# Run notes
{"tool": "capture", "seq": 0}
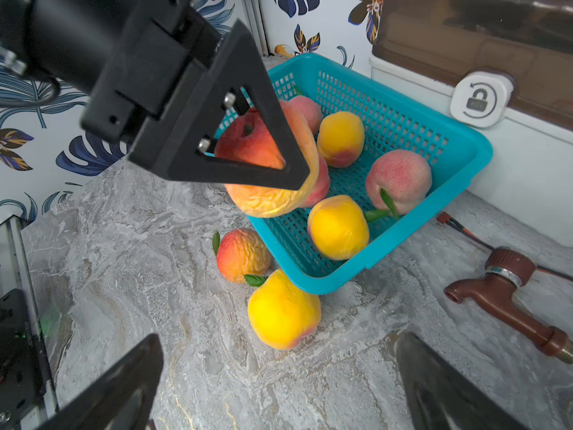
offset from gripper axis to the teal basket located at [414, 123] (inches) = right: 7, up: 2
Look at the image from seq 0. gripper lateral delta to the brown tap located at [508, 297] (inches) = right: 9
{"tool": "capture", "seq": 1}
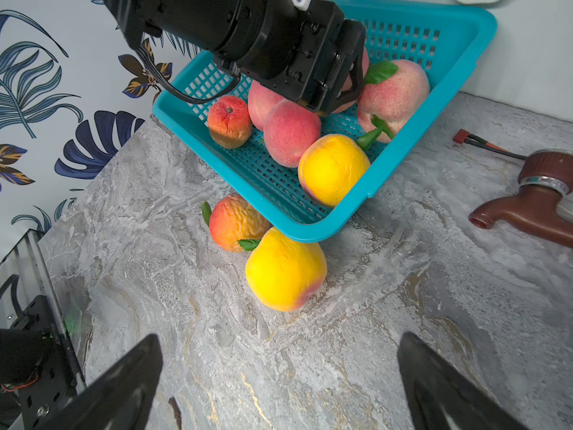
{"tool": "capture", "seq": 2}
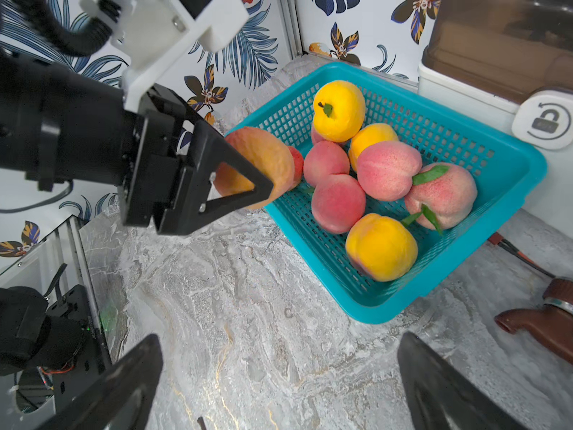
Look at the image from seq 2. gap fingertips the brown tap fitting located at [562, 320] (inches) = 13
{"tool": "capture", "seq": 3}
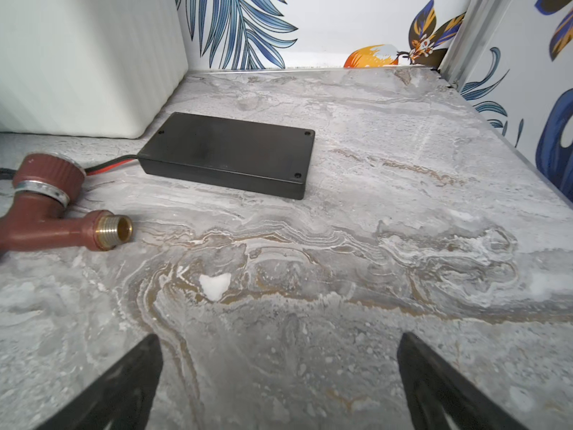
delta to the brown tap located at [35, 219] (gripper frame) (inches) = left: 7, up: 0, forward: 3
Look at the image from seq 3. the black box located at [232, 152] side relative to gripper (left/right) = left
